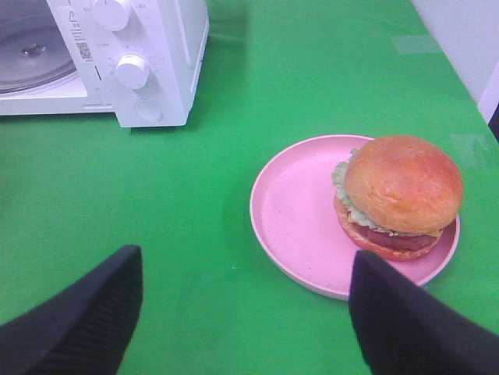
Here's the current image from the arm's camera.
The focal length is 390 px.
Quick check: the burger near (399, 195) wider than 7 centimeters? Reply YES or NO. YES
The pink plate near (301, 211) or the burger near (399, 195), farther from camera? That's the pink plate.
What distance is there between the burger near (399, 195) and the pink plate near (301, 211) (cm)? Estimated: 12.4 centimeters.
